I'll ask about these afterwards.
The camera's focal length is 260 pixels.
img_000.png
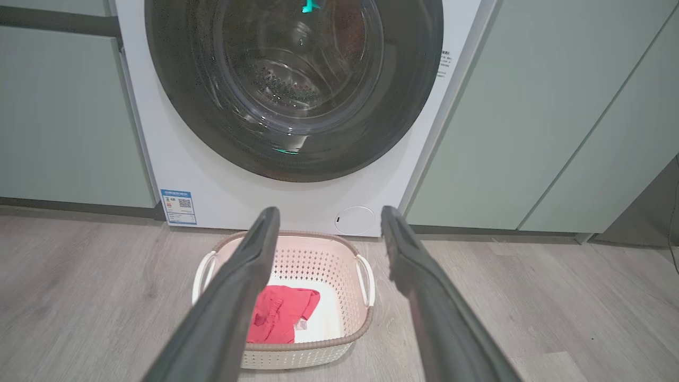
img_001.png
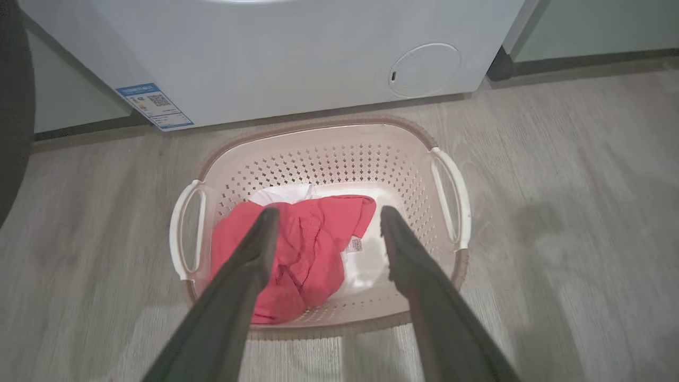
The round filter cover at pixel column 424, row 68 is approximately eleven centimetres in width.
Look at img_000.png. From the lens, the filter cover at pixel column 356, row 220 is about seventy-two centimetres away.
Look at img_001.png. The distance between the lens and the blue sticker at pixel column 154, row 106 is forty-three centimetres.
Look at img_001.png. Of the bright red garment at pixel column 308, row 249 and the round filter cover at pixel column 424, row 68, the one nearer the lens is the bright red garment.
